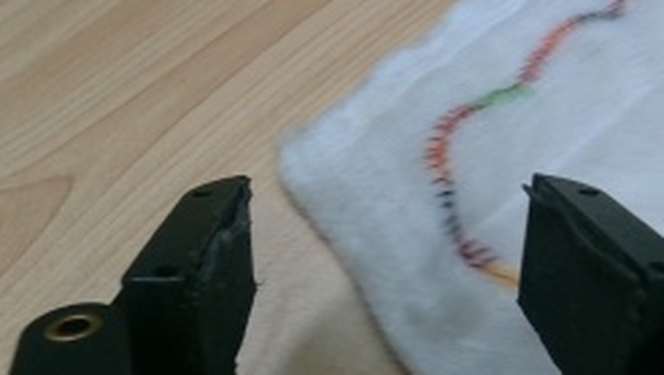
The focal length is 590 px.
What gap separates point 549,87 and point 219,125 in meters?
0.08

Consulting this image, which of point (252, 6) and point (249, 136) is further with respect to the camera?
point (252, 6)

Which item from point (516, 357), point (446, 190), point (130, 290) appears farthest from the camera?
point (446, 190)

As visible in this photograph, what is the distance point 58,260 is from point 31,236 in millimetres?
11

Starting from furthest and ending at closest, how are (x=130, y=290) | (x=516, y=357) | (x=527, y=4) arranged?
(x=527, y=4) → (x=516, y=357) → (x=130, y=290)

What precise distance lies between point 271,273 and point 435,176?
0.143ft

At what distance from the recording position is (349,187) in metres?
0.14

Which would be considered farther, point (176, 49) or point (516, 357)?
point (176, 49)

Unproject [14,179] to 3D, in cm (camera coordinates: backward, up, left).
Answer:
(-14.9, 0.2, 7.9)

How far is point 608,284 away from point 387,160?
0.229ft

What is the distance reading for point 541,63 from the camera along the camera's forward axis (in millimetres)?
148

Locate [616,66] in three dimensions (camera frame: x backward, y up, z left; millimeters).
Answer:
(-145, 30, -71)

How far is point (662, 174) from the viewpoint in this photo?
0.13 metres

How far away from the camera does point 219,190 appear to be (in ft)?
0.33

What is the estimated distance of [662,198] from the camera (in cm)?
12.6

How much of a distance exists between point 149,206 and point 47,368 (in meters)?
0.08

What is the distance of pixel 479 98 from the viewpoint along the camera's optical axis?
14.5 centimetres

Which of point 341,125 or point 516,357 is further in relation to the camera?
point 341,125

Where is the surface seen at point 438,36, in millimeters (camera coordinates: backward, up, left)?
(-156, 39, -28)

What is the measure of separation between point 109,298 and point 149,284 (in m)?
0.06

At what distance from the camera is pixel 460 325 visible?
0.383 ft

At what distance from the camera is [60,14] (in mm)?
177

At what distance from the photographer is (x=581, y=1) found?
6.16 inches
